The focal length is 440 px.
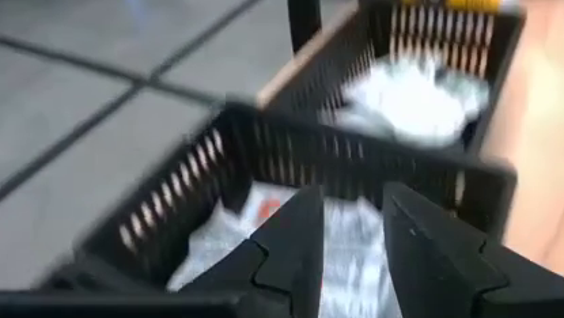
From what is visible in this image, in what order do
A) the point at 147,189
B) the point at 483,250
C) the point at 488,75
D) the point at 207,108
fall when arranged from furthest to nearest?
the point at 207,108 → the point at 488,75 → the point at 147,189 → the point at 483,250

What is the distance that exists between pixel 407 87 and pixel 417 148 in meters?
0.10

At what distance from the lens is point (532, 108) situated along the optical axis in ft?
0.93

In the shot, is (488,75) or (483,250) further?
(488,75)

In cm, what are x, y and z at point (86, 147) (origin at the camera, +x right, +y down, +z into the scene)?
(-70.0, -4.5, 163.3)

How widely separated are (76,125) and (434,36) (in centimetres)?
169.4

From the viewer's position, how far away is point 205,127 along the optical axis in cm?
23.7

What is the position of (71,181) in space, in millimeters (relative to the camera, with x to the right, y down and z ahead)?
(-690, 71, 1506)

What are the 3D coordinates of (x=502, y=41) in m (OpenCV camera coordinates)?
(0.148, -0.079, 0.281)

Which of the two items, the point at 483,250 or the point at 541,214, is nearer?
the point at 483,250

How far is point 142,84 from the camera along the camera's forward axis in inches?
75.58

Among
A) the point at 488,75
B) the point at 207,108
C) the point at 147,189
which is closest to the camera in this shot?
the point at 147,189

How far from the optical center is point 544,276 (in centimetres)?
6.1

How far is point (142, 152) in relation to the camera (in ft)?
5.15

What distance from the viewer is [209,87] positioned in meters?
1.82

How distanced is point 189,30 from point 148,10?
0.42 m

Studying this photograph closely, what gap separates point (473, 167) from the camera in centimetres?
18.2

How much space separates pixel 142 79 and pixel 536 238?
191.9 cm

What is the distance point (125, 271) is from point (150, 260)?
0.044ft

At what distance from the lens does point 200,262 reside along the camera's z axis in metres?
0.23

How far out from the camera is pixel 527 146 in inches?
10.21

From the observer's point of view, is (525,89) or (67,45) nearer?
(525,89)

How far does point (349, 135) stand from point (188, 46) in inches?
79.79
